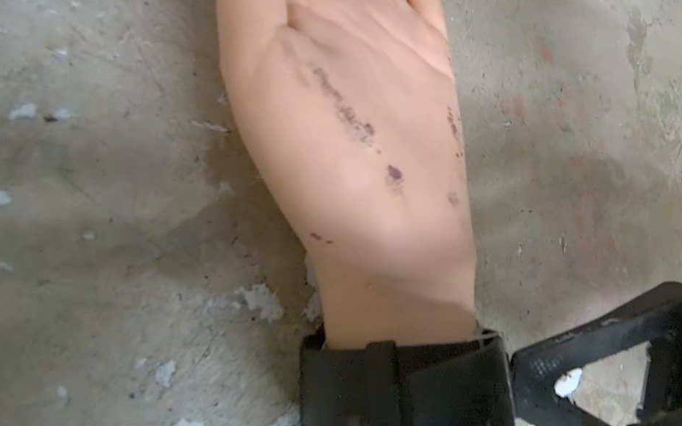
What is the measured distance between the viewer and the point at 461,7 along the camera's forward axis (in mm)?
227

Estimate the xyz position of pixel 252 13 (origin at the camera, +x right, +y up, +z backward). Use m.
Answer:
(-0.021, 0.047, -0.130)

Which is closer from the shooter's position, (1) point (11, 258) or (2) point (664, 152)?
(1) point (11, 258)

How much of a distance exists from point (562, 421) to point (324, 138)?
0.103 meters

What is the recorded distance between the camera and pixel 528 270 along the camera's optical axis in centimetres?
23.2

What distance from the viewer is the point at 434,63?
0.169 metres

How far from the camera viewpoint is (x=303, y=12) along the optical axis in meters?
0.145

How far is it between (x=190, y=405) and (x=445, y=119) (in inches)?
4.18

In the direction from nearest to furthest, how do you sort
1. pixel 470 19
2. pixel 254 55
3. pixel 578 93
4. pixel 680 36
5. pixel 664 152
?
pixel 254 55
pixel 470 19
pixel 578 93
pixel 664 152
pixel 680 36

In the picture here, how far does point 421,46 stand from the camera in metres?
0.168

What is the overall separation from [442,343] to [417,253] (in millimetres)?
24

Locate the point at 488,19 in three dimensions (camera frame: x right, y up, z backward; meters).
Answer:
(0.075, 0.094, -0.236)

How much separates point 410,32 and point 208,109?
0.224 feet

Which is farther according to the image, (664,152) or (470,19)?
(664,152)

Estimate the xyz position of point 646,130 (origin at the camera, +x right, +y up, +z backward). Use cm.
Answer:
(22.8, 5.7, -32.3)

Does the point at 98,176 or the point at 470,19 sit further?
the point at 470,19

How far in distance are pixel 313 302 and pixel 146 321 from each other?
0.047 metres

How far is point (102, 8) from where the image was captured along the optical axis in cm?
15.1

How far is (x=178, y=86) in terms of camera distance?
159mm

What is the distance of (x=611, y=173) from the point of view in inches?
11.34

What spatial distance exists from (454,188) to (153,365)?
0.303 feet

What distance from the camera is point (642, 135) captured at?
31.8 cm

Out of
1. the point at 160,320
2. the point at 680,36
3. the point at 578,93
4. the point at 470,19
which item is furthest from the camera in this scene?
the point at 680,36
